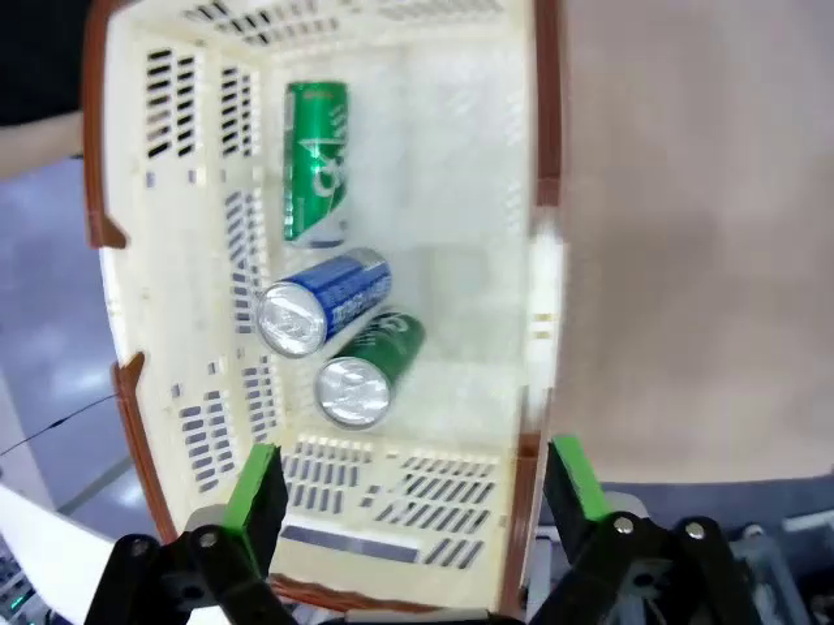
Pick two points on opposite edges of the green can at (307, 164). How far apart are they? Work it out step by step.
Real size ~ 4.6 cm
Edges: (284, 164), (343, 164)
Size in pixels = 343 - 284 = 59 px
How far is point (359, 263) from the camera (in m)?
0.358
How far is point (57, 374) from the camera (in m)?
1.869
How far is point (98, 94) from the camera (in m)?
0.203
